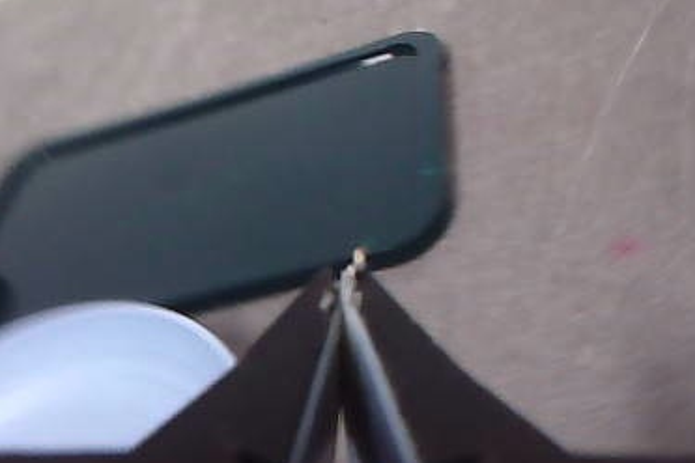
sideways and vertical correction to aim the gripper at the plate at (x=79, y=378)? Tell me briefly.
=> 10.5 centimetres left and 14.3 centimetres down.
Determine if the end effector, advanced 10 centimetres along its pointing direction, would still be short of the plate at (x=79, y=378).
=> yes
